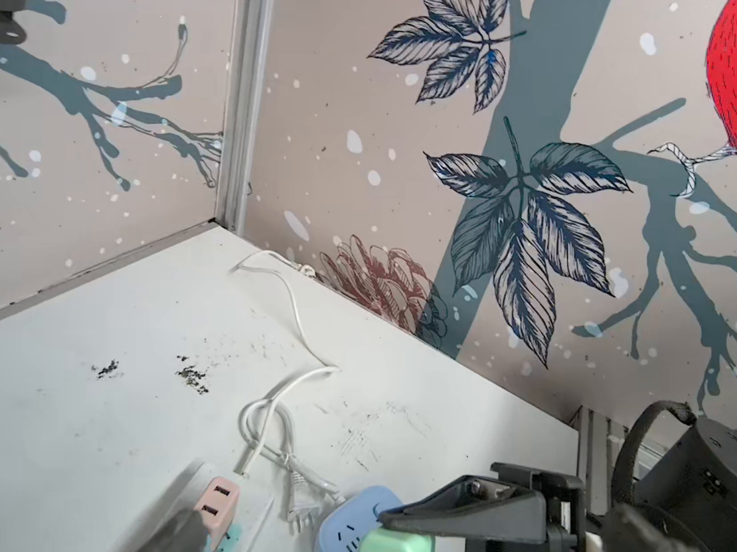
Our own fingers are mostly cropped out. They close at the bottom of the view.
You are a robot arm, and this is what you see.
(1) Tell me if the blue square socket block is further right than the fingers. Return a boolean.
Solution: False
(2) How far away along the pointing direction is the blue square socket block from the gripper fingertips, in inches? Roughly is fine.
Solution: 9
